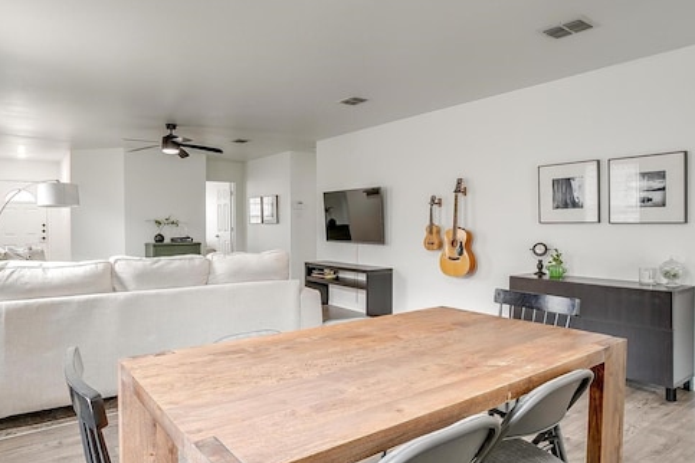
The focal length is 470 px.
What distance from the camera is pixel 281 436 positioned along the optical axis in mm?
1032

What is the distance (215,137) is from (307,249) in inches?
97.9

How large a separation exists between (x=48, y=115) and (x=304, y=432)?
18.6 ft

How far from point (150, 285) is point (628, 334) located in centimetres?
334

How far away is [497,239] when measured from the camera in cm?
464

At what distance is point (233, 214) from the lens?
930cm

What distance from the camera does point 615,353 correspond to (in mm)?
1846

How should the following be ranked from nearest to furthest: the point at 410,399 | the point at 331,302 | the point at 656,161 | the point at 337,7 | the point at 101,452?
the point at 101,452 → the point at 410,399 → the point at 337,7 → the point at 656,161 → the point at 331,302

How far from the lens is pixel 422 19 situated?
2855mm

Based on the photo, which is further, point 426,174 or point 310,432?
point 426,174

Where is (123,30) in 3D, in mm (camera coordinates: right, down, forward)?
(-1467, -1310, 2919)

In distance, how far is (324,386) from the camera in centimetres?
133

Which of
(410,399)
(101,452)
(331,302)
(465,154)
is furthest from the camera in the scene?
(331,302)

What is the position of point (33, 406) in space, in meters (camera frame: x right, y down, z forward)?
(-1.91, 1.06, 2.72)

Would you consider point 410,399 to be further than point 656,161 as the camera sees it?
No

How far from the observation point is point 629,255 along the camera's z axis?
3.76 meters

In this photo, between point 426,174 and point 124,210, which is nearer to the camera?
point 426,174

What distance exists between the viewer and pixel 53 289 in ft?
9.08

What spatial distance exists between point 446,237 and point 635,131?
75.9 inches

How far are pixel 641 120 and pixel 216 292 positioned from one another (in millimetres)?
3434

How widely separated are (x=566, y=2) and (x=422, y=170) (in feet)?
9.03

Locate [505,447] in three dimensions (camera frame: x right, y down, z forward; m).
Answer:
(0.53, 0.74, 1.64)

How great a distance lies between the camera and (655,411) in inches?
123
